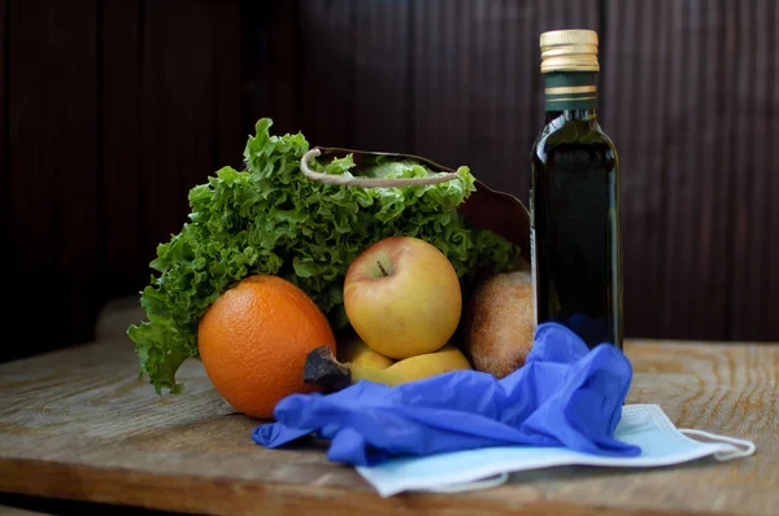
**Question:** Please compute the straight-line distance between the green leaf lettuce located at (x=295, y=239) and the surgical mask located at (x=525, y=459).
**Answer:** 9.0 inches

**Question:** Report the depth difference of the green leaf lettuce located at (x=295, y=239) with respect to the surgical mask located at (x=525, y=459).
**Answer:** 5.8 inches

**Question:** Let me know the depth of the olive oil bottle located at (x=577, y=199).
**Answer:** 35.8 inches

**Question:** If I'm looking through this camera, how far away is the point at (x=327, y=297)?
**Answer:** 38.5 inches

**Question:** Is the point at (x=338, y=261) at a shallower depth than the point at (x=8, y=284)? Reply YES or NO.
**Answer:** YES

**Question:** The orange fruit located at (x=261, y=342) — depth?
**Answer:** 35.9 inches

